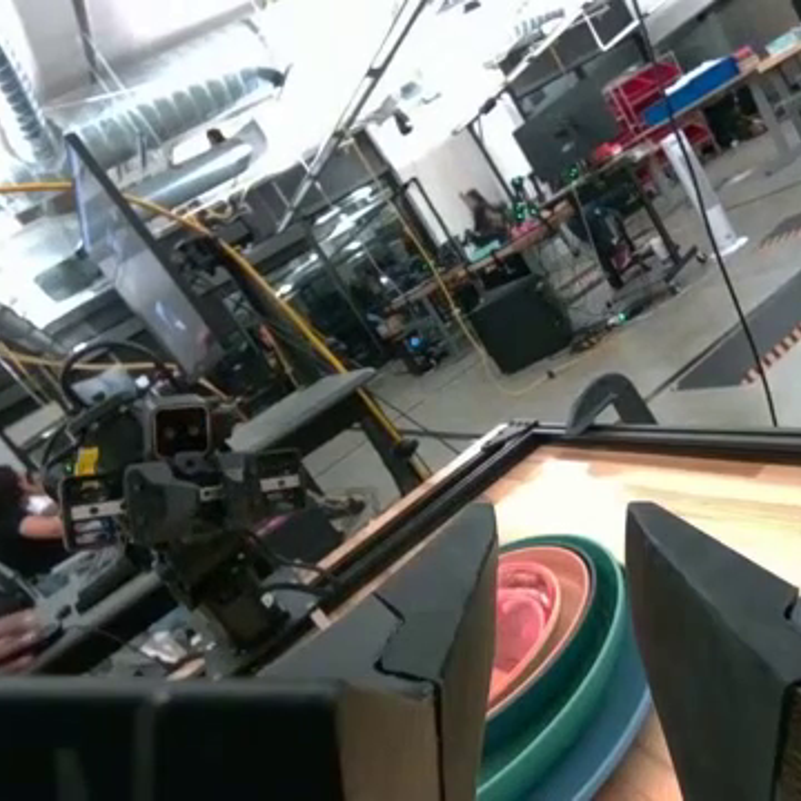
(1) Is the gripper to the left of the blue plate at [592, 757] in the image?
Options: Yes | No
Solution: Yes
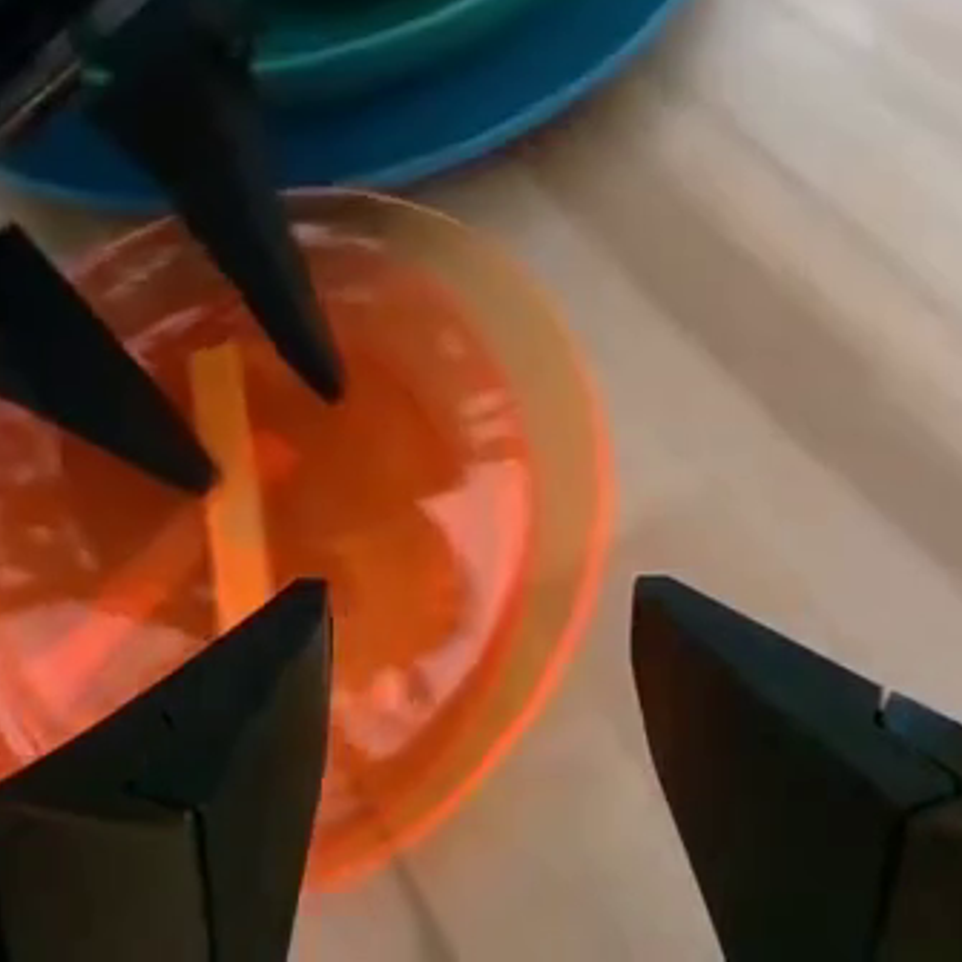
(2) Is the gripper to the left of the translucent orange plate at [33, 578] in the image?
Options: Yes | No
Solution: No
